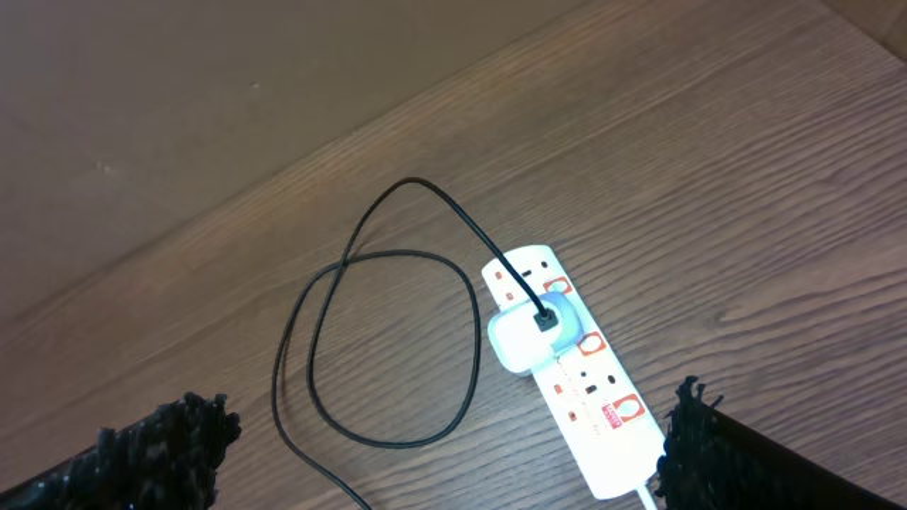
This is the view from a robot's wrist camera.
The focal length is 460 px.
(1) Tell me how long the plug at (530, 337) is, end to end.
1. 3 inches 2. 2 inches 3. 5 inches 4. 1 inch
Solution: 1.
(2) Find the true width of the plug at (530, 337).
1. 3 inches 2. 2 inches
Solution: 2.
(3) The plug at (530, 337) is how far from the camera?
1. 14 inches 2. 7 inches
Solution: 1.
